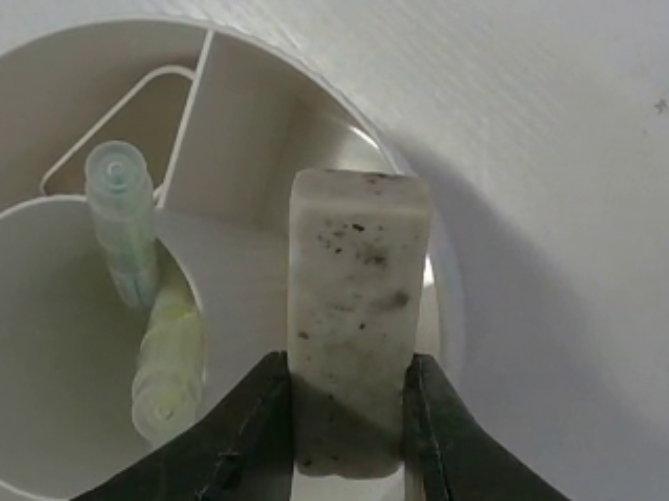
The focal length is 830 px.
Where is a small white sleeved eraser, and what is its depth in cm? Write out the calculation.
Pixel: (355, 225)
Endpoints: (287, 321), (415, 328)
Apparent size = sqrt((415 - 287)^2 + (328 - 321)^2) = 128 px
Real size: about 2.0 cm
Distance from the camera = focal length * real size / apparent size = 830 * 2.0 / 128 = 13.0 cm
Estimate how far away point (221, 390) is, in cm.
15.8
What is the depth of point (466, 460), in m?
0.093
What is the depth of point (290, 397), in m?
0.134
